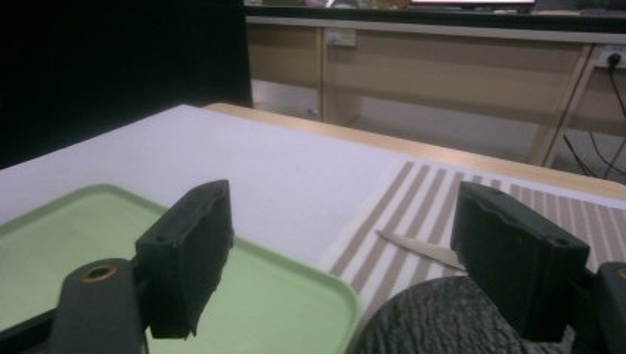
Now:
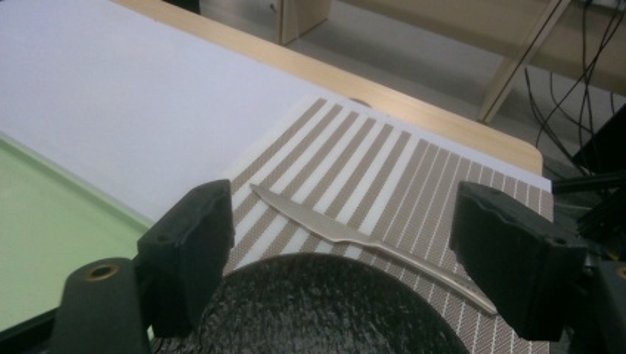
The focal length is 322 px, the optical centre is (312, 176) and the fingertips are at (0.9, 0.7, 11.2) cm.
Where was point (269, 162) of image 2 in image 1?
[385, 213]
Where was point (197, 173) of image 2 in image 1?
[325, 226]
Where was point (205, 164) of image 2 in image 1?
[331, 219]
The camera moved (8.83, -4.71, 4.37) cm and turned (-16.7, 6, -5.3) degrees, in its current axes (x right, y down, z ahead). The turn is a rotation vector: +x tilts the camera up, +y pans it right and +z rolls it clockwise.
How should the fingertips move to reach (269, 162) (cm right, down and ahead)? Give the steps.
Match in image 1: (385, 213)
Lens distortion: small
With the camera's turn undone = (385, 213) rotated by (16.7, -6, 5.3) degrees = (351, 124)
Shift in x = 351 − 269 = 82 px
Pixels from centre = 351 − 312 = 39 px
Depth = (focal length × move right − pixels from centre × move ahead) ÷ shift = (322 × 8.83 − 39 × 4.37) ÷ 82 = (2843.26 − 170.43) ÷ 82 = 2672.83 ÷ 82 = 32.6 cm
Right of the camera = (x − centre x) × depth ÷ focal length = (269 − 312) × 32.6 ÷ 322 = -4.4 cm
Down from the camera = (y − centre y) × depth ÷ focal length = (162 − 176) × 32.6 ÷ 322 = -1.4 cm
Offset = (right, down, depth) − fingertips = (-4.4, -1.4, 32.6) − (0.9, 0.7, 11.2) = (-5.3, -2.1, 21.4) cm
Is that point where the fingertips would close? no
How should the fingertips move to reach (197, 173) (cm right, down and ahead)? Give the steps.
Match in image 1: (325, 226)
Lens distortion: small
With the camera's turn undone = (325, 226) rotated by (16.7, -6, 5.3) degrees = (291, 131)
Shift in x = 291 − 197 = 94 px
Pixels from centre = 291 − 312 = -21 px
Depth = (focal length × move right − pixels from centre × move ahead) ÷ shift = (322 × 8.83 − (-21) × 4.37) ÷ 94 = (2843.26 − (-91.77)) ÷ 94 = 2935.03 ÷ 94 = 31.2 cm
Right of the camera = (x − centre x) × depth ÷ focal length = (197 − 312) × 31.2 ÷ 322 = -11.1 cm
Down from the camera = (y − centre y) × depth ÷ focal length = (173 − 176) × 31.2 ÷ 322 = -0.3 cm
Offset = (right, down, depth) − fingertips = (-11.1, -0.3, 31.2) − (0.9, 0.7, 11.2) = (-12.0, -1.0, 20.0) cm
Is that point where the fingertips would close? no
